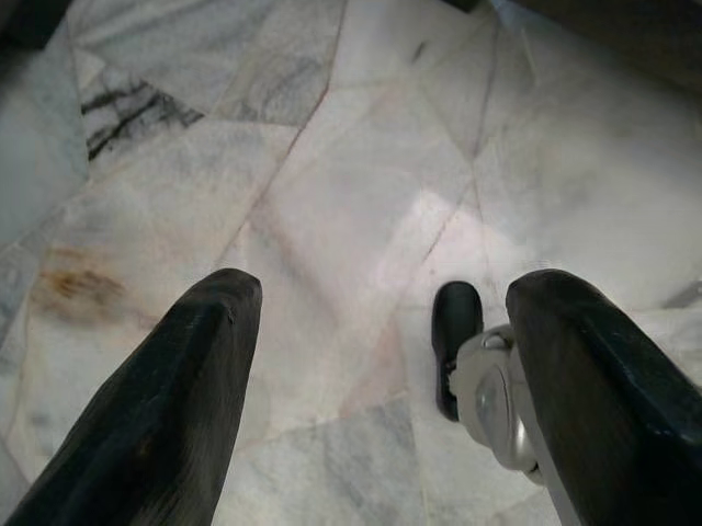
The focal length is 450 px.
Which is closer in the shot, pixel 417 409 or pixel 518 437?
pixel 518 437

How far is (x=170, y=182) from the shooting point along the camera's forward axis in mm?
691

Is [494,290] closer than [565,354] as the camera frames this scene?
No

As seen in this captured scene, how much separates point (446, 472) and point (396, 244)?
32.9 centimetres

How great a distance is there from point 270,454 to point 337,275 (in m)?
0.279

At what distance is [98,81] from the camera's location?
72.2cm

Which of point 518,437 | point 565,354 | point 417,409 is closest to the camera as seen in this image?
point 565,354

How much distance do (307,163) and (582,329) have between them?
2.076 feet

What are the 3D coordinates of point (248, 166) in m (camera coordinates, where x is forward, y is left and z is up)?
(0.681, 0.166, 0.149)

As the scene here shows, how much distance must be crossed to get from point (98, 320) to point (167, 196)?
221mm

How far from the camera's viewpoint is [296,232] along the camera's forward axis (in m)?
0.667

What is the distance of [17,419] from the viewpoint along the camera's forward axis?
0.690 m

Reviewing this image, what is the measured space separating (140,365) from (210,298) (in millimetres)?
19

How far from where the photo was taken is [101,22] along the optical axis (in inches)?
28.82

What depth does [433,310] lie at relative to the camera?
63.4cm

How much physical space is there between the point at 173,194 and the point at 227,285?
66.5cm

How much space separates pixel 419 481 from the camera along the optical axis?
62.4cm

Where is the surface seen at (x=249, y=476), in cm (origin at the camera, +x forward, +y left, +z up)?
(64.9, 15.7, -31.2)

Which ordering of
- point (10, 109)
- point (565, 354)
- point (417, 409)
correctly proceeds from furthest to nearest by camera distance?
point (10, 109), point (417, 409), point (565, 354)

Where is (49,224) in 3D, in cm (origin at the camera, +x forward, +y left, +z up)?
(70.9, 49.2, 6.3)

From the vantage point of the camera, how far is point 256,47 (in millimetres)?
696

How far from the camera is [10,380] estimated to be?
2.280 feet
